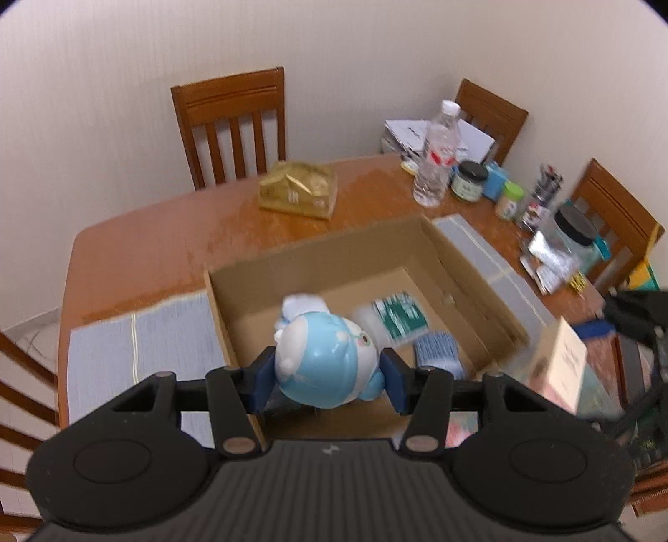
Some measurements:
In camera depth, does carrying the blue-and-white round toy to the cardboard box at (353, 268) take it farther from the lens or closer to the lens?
farther
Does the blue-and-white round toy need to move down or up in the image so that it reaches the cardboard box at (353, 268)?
up
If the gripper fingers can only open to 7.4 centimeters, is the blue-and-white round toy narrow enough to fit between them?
yes
